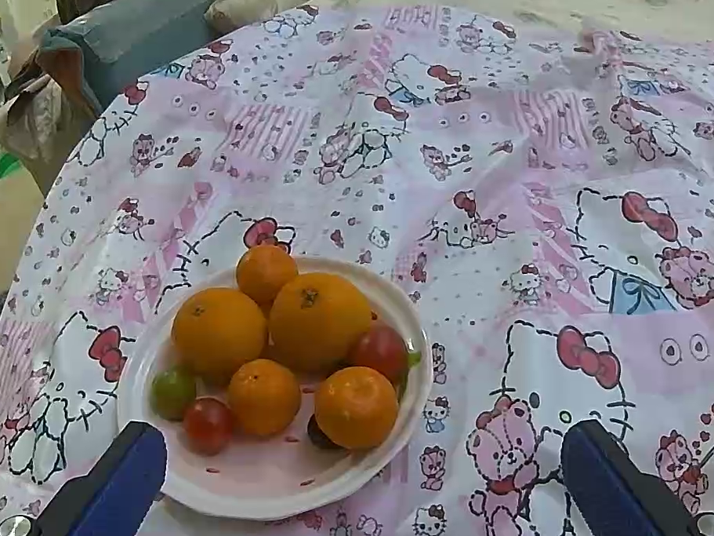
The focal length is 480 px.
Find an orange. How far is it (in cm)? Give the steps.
Pixel: (219, 332)
Opposite edges: (178, 363), (255, 303)
Span in the image = √((255 - 178)² + (363 - 303)²) = 98 px
Actual span ≈ 6.2 cm
Depth = focal length · actual span / span in the image = 480 · 6.2 / 98 = 30.4 cm
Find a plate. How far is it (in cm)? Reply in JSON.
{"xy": [258, 493], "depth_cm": 24.0}
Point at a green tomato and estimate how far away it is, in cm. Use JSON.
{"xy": [173, 392], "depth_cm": 27.8}
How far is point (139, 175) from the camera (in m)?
0.467
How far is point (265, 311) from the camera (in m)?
0.314
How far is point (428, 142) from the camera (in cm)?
46.9
